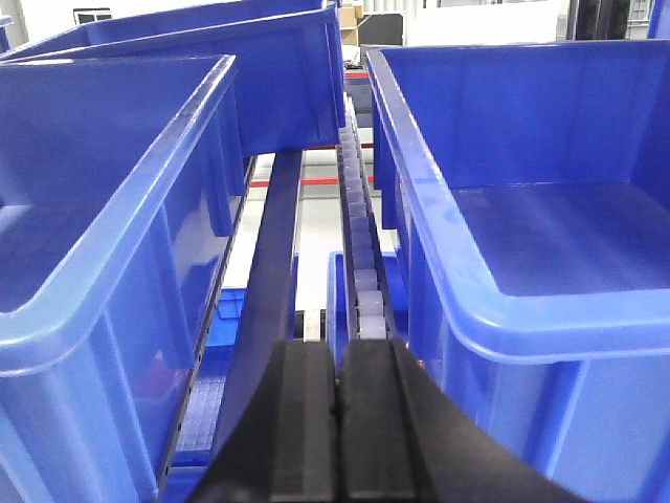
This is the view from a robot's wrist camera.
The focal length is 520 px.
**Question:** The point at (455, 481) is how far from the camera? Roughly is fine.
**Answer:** 0.07 m

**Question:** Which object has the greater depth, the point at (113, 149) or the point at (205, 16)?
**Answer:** the point at (205, 16)

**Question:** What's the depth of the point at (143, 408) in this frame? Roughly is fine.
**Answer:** 0.28 m

